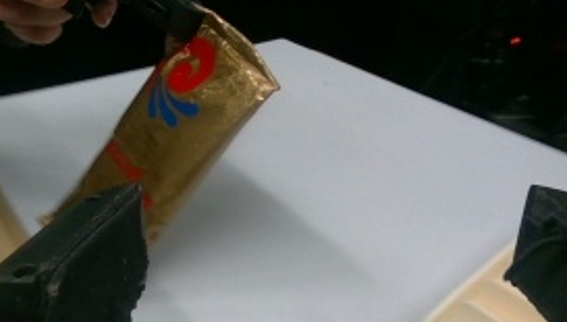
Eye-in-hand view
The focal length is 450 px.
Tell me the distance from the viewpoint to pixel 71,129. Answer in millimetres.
487mm
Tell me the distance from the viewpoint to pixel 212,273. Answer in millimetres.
325mm
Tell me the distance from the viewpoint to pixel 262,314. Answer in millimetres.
295mm
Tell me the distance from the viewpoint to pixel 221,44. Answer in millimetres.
276mm
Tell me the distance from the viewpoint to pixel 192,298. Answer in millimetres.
304mm
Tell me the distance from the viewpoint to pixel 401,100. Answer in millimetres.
607mm
